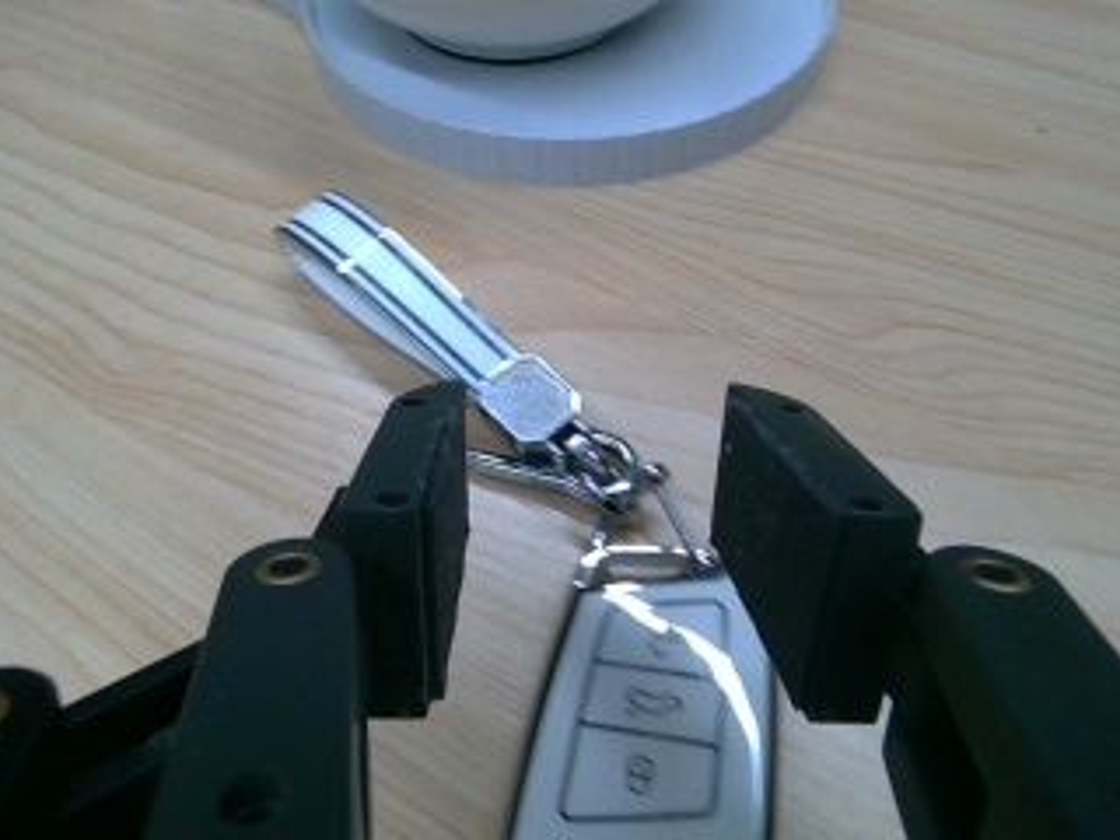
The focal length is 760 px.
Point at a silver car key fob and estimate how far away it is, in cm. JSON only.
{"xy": [652, 743], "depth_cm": 11.7}
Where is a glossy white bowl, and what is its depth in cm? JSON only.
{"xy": [502, 36], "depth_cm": 19.5}
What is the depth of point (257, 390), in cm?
17.5
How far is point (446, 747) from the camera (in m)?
0.133
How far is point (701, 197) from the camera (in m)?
0.207
